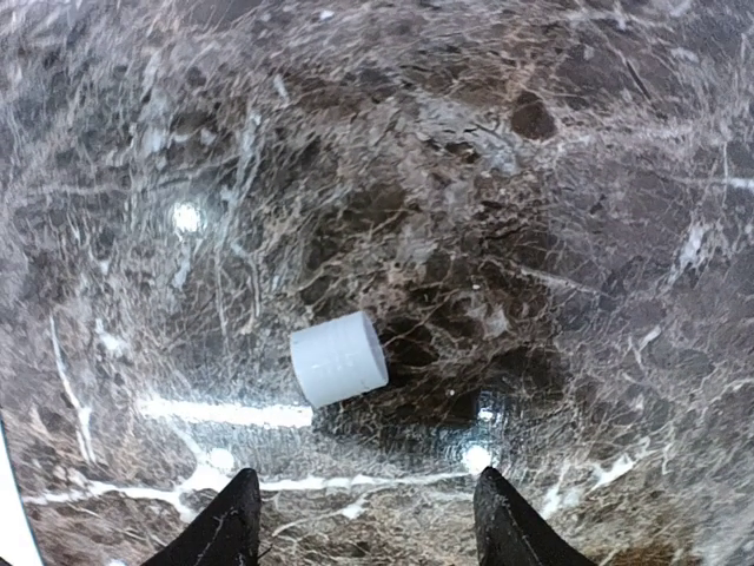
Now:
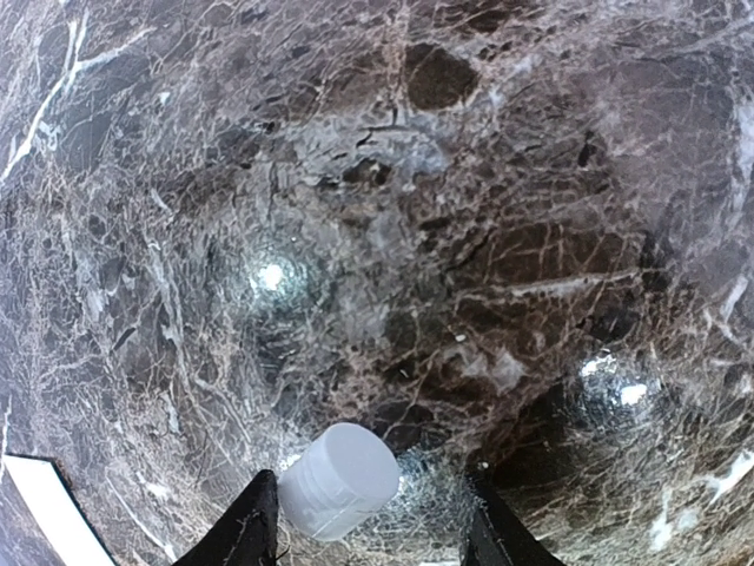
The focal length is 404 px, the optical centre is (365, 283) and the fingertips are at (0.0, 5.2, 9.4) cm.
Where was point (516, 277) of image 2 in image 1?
[527, 261]
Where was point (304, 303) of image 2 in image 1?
[374, 217]
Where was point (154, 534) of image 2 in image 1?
[76, 393]
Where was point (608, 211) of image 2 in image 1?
[595, 247]
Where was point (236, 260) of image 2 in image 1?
[331, 162]
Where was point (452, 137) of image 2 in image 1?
[525, 158]
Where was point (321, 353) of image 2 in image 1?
[368, 259]
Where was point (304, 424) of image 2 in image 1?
[321, 314]
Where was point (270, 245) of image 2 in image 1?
[367, 164]
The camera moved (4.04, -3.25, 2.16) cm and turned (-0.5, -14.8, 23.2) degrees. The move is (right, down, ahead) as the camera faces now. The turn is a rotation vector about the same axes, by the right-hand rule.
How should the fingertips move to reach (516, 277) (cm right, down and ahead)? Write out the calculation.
Match in image 1: (527, 261)
Lens distortion: small
Corrected for the turn = (527, 261) rotated by (0.5, 14.8, -23.2) degrees = (635, 160)
Shift in x = 635 − 516 = 119 px
Pixels from centre = 635 − 365 = 270 px
Depth = (focal length × move right − pixels from centre × move ahead) ÷ shift = (404 × 4.04 − 270 × 2.16) ÷ 119 = (1632.16 − 583.2) ÷ 119 = 1048.96 ÷ 119 = 8.8 cm
Right of the camera ≈ 3.5 cm
Down from the camera ≈ -0.1 cm
From the fingertips = (right, down, depth) − fingertips = (3.5, -0.1, 8.8) − (0.0, 5.2, 9.4) = (3.5, -5.3, -0.6) cm
Between the fingers? no
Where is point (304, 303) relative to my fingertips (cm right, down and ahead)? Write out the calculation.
Match in image 1: (374, 217)
Lens distortion: small
Corrected for the turn = (374, 217) rotated by (0.5, 14.8, -23.2) degrees = (450, 192)
Shift in x = 450 − 304 = 146 px
Pixels from centre = 450 − 365 = 85 px
Depth = (focal length × move right − pixels from centre × move ahead) ÷ shift = (404 × 4.04 − 85 × 2.16) ÷ 146 = (1632.16 − 183.6) ÷ 146 = 1448.56 ÷ 146 = 9.9 cm
Right of the camera = (x − centre x) × depth ÷ focal length = (304 − 365) × 9.9 ÷ 404 = -1.5 cm
Down from the camera = (y − centre y) × depth ÷ focal length = (303 − 283) × 9.9 ÷ 404 = 0.5 cm
From the fingertips = (right, down, depth) − fingertips = (-1.5, 0.5, 9.9) − (0.0, 5.2, 9.4) = (-1.5, -4.7, 0.5) cm
Between the fingers? no
